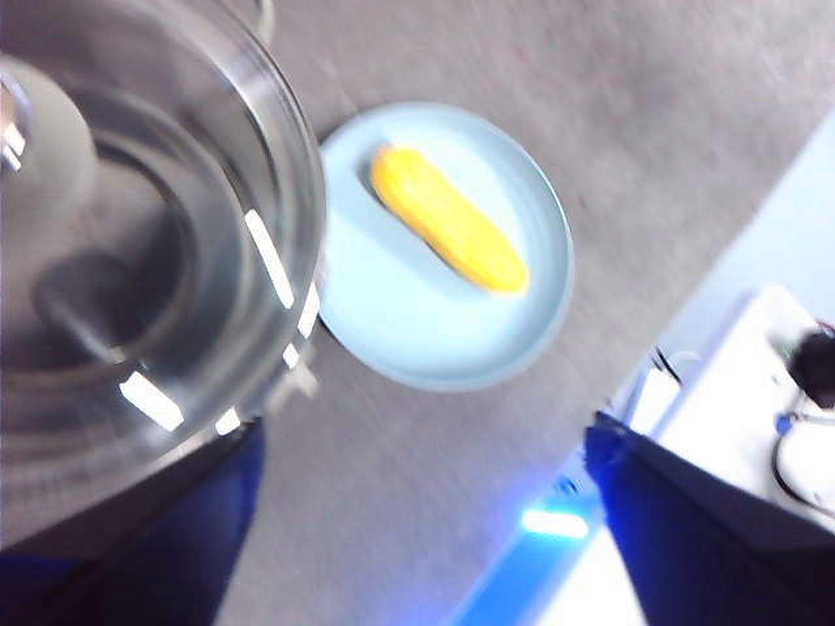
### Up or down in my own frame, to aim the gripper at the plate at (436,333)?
down

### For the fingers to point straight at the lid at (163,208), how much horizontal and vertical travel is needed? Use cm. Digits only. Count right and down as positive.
[-15.1, -0.9]

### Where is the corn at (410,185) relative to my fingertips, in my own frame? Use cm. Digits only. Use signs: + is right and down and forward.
[-1.1, -1.4, 28.0]

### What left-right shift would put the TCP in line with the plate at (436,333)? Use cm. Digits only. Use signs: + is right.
0.6

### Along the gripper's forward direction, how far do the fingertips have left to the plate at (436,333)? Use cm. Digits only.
26.0

